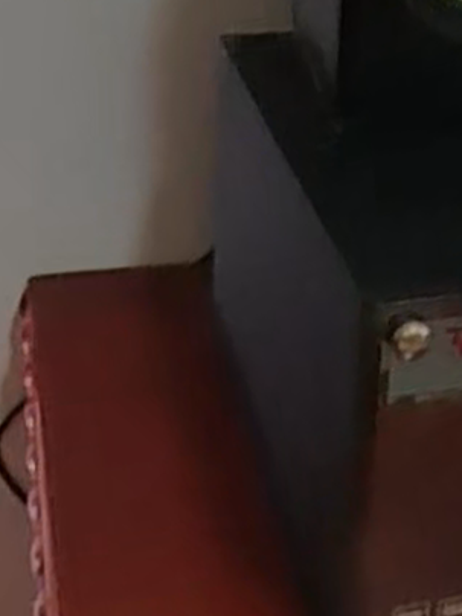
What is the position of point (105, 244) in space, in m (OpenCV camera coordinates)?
(-0.082, -0.042, 0.799)

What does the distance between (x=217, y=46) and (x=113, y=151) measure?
128 millimetres

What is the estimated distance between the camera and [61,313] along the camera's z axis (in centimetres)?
69.0

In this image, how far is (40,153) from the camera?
72.7cm

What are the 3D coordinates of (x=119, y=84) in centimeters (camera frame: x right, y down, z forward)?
(-6.2, -12.5, 67.1)

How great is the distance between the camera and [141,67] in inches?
25.80

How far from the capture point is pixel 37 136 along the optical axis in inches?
28.09

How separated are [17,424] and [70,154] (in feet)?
0.607

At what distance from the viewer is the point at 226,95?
2.158ft

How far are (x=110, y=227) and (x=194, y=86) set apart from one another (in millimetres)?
149

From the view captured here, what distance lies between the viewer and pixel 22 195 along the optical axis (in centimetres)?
75.9

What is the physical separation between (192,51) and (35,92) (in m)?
0.098

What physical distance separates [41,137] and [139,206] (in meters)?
0.087

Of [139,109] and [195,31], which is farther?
[139,109]

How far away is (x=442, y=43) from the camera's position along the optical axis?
483 millimetres

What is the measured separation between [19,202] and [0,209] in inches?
0.51

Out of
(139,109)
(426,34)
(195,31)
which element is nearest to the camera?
(426,34)

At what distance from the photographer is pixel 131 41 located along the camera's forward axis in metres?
0.635

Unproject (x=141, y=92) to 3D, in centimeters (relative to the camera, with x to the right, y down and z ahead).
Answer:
(-5.1, -12.2, 67.9)

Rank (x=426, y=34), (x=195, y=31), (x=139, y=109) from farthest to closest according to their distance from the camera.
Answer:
(x=139, y=109)
(x=195, y=31)
(x=426, y=34)

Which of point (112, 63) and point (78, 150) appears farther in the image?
point (78, 150)

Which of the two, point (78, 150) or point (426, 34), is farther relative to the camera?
point (78, 150)

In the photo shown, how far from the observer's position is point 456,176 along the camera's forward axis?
0.512 metres
